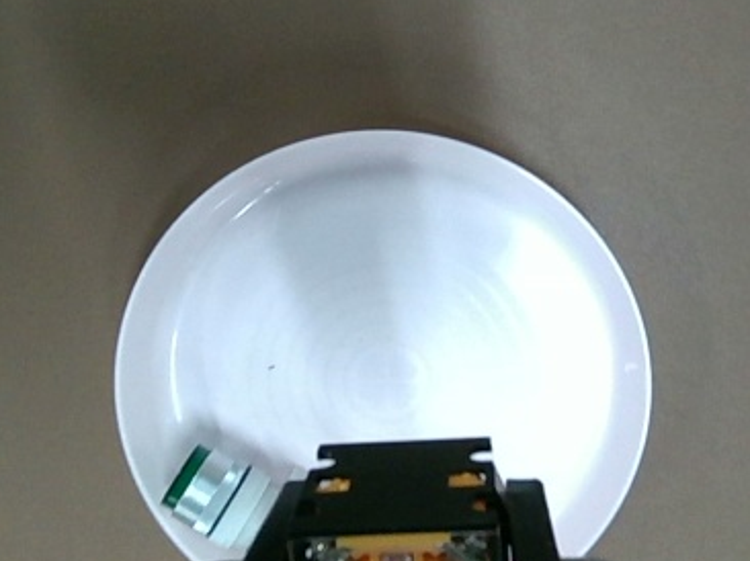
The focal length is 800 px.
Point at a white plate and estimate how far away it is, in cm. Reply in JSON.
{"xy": [373, 285], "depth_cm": 28.0}
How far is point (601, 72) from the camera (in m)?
0.27
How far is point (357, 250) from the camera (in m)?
0.28
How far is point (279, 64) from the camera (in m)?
0.27
